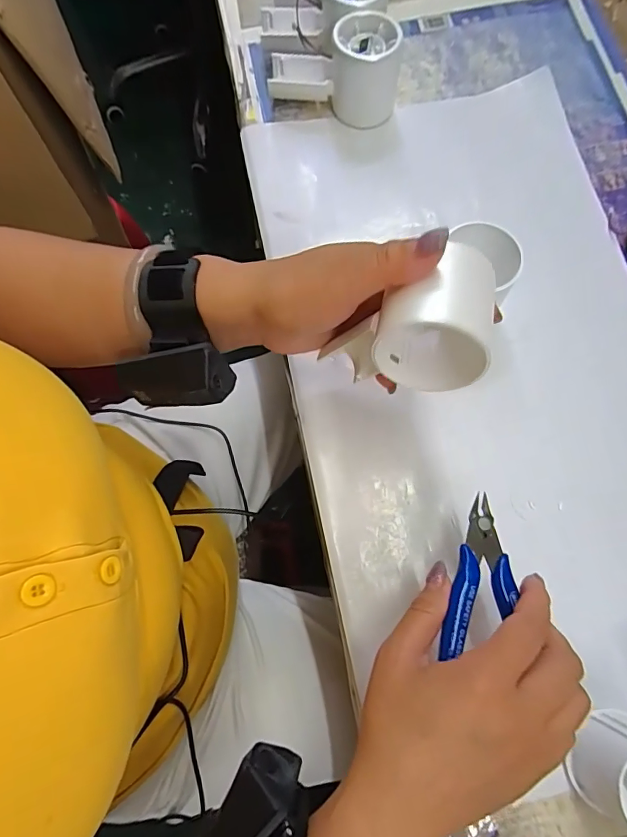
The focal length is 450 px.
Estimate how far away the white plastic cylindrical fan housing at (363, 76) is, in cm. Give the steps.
Edge pixels: (368, 10), (366, 129)
True span ≈ 10.5 cm
Apparent span = √((368 - 366)² + (129 - 10)²) = 119 px
Distance from the camera = focal length × true span / apparent span = 450 × 10.5 / 119 = 39.7 cm
